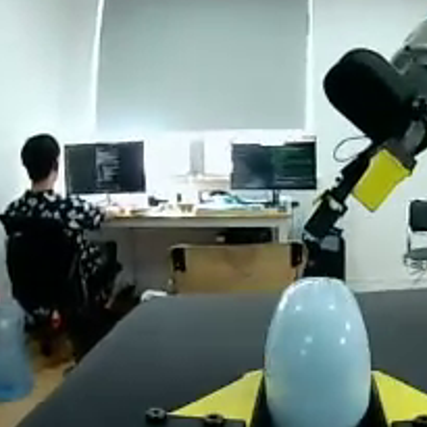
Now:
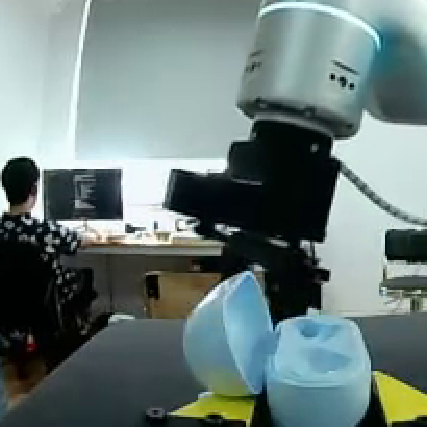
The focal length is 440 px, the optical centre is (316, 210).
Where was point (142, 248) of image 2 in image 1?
[166, 221]
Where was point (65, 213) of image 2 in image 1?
[88, 187]
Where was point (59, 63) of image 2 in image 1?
[77, 39]
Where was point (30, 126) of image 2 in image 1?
[49, 102]
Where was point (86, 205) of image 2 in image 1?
[108, 178]
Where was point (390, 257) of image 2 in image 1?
[414, 227]
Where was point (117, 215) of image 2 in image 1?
[140, 188]
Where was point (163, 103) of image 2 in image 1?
[184, 75]
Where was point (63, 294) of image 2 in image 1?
[87, 269]
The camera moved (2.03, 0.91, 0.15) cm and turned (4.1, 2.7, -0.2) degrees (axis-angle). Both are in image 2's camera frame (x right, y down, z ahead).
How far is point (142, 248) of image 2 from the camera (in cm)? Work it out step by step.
In image 1: (166, 221)
Lens distortion: too large to triangulate
Depth: about 216.3 cm
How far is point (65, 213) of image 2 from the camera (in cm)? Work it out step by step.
In image 1: (88, 187)
Lens distortion: too large to triangulate
Depth: about 247.0 cm
